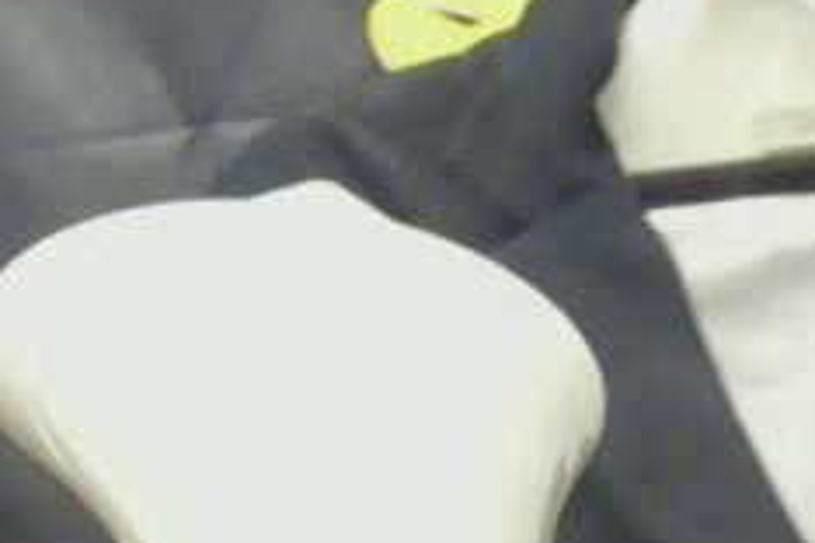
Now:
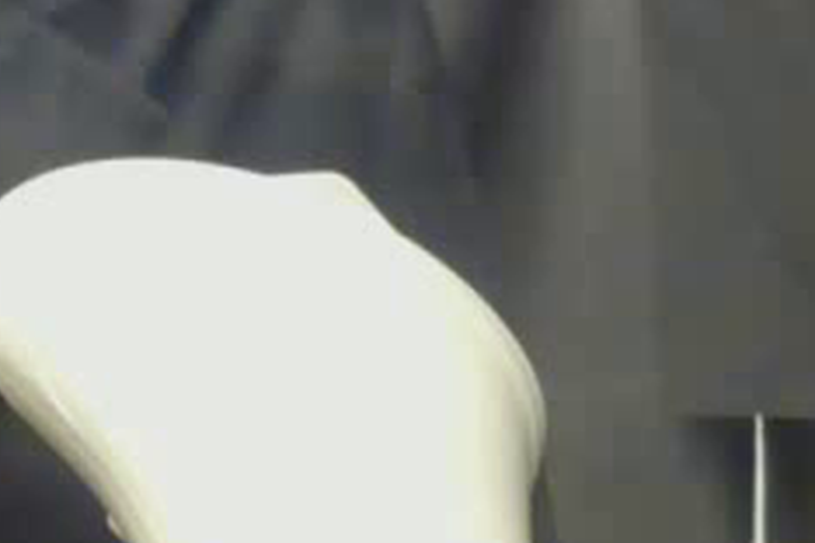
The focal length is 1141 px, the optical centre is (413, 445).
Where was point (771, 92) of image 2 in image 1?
out of view
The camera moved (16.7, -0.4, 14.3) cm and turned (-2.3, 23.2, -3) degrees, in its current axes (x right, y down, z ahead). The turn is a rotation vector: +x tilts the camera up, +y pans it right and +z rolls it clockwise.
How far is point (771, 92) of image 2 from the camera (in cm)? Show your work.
Same point in image 1: out of view, so can't triangulate
Depth by eye ~ 71.0 cm
